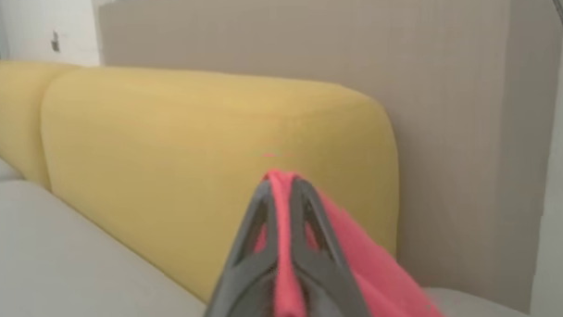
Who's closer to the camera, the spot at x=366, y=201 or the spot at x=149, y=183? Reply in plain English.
The spot at x=366, y=201, it seems.
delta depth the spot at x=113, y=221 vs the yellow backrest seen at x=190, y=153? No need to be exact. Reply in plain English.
Approximately 29cm.
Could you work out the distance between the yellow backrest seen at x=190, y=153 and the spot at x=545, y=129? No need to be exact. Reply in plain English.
~66cm
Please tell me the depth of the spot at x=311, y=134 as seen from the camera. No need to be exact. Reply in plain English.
Approximately 67cm.
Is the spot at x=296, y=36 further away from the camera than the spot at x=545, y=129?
Yes.
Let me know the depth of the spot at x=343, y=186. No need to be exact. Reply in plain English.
The camera is 70cm from the spot at x=343, y=186.
